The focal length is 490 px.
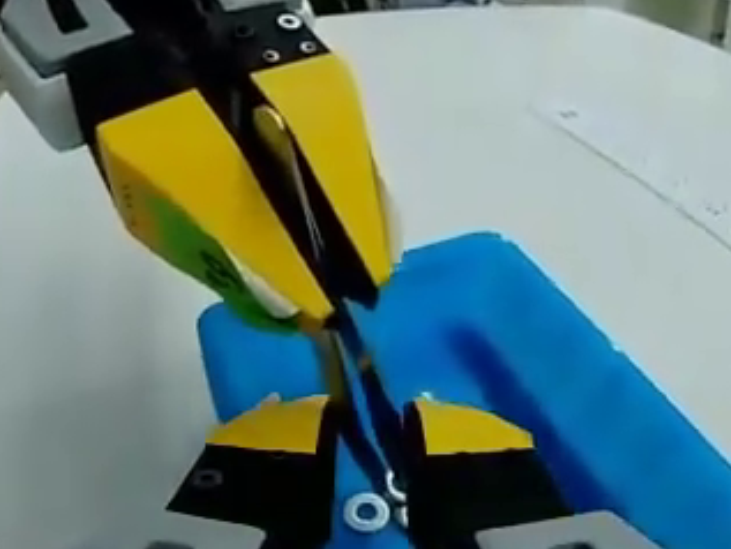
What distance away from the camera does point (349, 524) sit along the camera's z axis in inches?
5.97

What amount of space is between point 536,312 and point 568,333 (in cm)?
1.8

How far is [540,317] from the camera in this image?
0.567ft

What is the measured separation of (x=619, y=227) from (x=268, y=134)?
26.2 cm

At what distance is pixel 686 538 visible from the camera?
11.6cm

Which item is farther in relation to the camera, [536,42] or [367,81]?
[536,42]

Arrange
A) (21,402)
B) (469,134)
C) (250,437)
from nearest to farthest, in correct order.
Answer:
(250,437) < (21,402) < (469,134)

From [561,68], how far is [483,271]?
1.449ft

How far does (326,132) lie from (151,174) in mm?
32

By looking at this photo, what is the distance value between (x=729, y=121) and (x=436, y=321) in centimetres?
46.0

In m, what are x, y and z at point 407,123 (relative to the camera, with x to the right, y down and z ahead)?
(0.035, -0.126, 0.394)

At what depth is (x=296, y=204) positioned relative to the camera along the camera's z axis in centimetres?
8.5

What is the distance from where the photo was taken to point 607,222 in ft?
0.925

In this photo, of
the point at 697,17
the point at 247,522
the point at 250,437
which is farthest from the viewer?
the point at 697,17

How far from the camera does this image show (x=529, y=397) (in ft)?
0.606

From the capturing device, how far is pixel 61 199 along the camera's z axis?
0.309 metres

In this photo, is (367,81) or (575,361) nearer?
(575,361)

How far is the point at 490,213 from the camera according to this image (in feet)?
0.962

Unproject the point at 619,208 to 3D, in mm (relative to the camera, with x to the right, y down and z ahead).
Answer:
(169, -38, 293)

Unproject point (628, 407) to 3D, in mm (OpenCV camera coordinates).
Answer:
(83, 47, 138)

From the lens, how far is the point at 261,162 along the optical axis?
0.091 metres

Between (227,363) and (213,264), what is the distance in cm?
8.3
